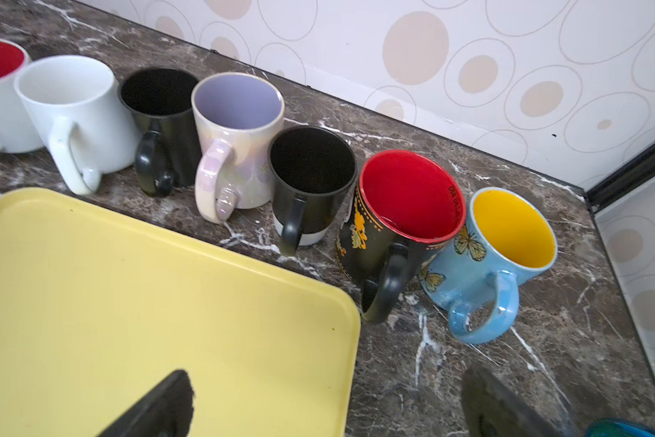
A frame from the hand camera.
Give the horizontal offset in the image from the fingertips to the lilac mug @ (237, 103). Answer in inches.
Approximately 3.7 in to the left.
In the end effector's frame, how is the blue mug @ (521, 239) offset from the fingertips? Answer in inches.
Move 7.8 in to the right, 2.1 in down and 7.1 in forward.
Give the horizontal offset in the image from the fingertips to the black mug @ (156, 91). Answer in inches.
Approximately 7.4 in to the left.
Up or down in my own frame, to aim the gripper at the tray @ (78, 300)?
In the end effector's frame, the vertical direction toward the tray @ (78, 300) is down.
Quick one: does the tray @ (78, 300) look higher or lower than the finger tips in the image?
In the image, the tray @ (78, 300) appears higher than the finger tips.
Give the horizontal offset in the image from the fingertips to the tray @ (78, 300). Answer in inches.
Approximately 8.8 in to the left.
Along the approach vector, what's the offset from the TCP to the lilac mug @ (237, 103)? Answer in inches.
Roughly 10.7 in ahead of the tips.
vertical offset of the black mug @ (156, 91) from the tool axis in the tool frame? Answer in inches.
Shift 2.7 in up.
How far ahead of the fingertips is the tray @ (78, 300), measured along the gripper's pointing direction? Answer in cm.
13.7 cm forward.
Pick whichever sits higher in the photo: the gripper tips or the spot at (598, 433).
The gripper tips are higher in the photo.
